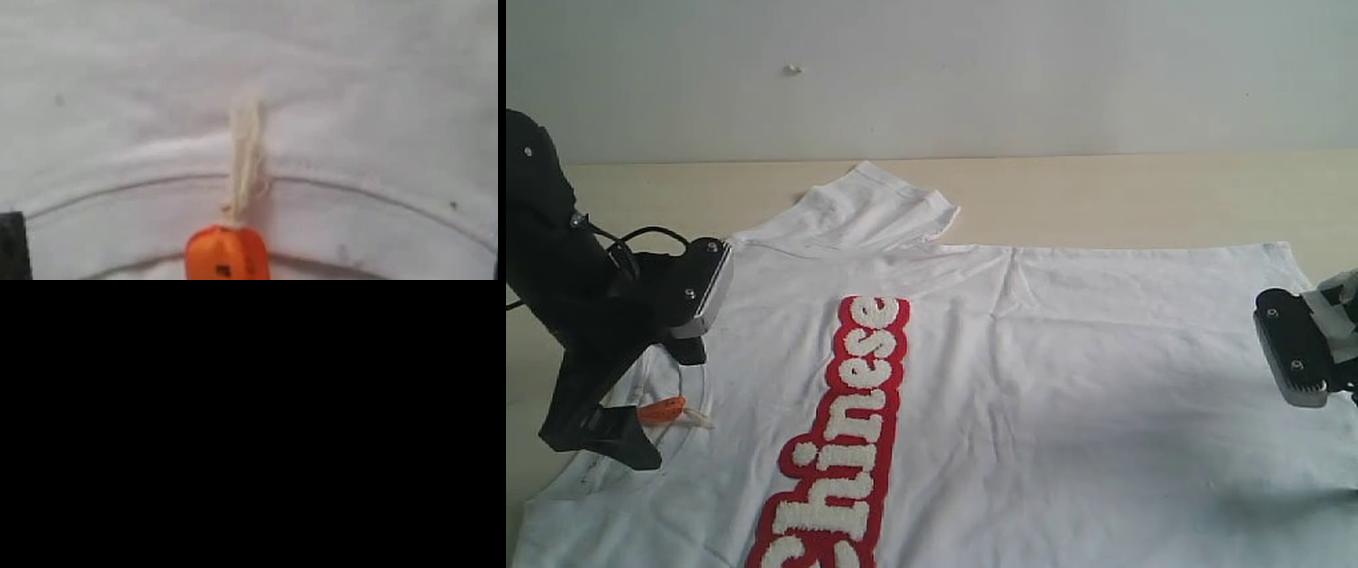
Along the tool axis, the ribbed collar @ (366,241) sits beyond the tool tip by 2.4 cm.
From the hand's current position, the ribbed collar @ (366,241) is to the right.
